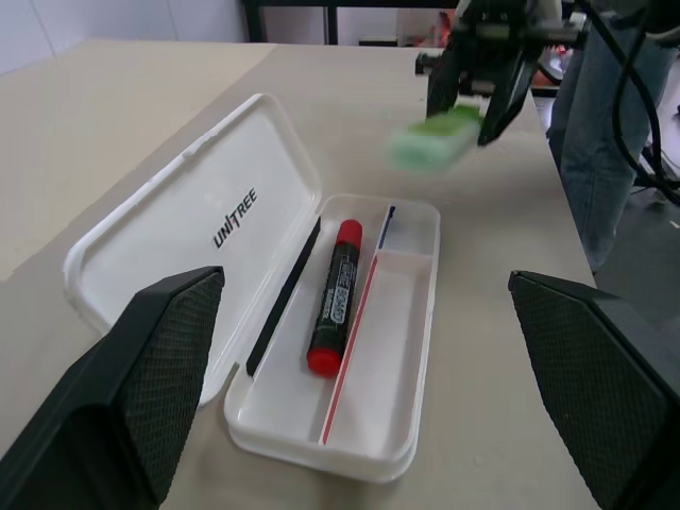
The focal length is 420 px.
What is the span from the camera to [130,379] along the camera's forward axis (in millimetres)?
59

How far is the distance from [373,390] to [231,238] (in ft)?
0.36

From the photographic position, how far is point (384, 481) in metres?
0.17

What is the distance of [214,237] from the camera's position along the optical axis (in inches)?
8.46

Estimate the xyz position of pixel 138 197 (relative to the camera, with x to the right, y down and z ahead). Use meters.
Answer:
(-0.084, -0.025, 0.175)

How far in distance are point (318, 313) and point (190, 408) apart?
156 mm

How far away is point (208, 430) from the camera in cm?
19.5

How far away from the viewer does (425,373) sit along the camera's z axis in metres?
0.21

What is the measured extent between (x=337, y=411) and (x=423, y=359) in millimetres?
50

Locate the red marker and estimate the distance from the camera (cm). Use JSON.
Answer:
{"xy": [333, 295], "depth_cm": 24.0}

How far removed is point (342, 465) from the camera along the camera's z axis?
175 millimetres

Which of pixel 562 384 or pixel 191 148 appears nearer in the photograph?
pixel 562 384

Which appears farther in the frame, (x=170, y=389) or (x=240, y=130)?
(x=240, y=130)

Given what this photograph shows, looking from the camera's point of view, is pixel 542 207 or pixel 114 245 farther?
pixel 542 207

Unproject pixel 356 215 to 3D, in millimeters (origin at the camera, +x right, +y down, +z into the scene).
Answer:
(13, -31, 313)

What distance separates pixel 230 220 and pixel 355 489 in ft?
0.47

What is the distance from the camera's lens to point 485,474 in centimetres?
17.6

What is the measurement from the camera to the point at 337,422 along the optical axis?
196 millimetres
